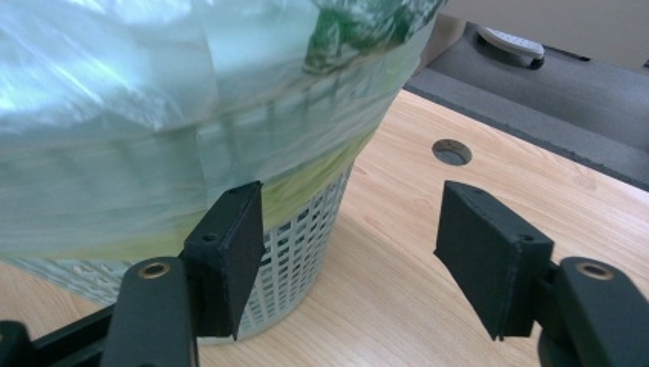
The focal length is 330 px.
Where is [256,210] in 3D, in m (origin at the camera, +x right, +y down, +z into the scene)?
(-0.019, 0.008, 0.094)

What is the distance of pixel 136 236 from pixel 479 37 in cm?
222.2

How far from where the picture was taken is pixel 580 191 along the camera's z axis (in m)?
0.380

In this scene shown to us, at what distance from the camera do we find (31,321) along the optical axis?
0.903ft

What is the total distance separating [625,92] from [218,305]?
213.1cm

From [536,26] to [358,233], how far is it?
51.58 inches

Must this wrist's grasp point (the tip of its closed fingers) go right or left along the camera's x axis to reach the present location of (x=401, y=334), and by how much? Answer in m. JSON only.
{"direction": "right", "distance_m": 0.055}

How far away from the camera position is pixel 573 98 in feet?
5.027

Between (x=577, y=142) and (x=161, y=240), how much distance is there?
1.621 metres

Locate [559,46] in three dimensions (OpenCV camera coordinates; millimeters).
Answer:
(854, -495, 1196)

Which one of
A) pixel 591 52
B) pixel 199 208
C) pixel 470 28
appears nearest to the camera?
pixel 199 208

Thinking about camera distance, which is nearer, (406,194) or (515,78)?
(406,194)

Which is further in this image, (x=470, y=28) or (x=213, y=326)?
(x=470, y=28)

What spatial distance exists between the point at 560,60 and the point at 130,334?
2253 millimetres

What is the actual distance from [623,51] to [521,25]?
33.1cm

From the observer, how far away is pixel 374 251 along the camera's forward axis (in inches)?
12.75

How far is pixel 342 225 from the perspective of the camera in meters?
0.342

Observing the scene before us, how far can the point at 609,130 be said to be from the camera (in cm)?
137.8

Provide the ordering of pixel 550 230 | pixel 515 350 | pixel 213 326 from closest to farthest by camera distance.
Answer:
pixel 213 326 → pixel 515 350 → pixel 550 230

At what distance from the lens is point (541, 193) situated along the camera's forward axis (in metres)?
0.377

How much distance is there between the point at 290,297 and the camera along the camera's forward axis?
0.251 meters

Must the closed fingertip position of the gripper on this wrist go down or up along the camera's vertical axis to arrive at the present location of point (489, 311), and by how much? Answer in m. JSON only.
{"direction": "down", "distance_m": 0.024}

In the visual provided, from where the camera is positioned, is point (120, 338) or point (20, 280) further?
point (20, 280)

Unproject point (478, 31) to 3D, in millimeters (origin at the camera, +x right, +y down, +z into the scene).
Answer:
(836, -822, 1789)

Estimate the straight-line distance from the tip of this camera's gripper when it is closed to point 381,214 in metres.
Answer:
0.248

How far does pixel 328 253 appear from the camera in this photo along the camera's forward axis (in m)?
0.321

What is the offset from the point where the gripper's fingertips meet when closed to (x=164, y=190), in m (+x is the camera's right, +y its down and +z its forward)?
(-0.063, -0.004, 0.001)
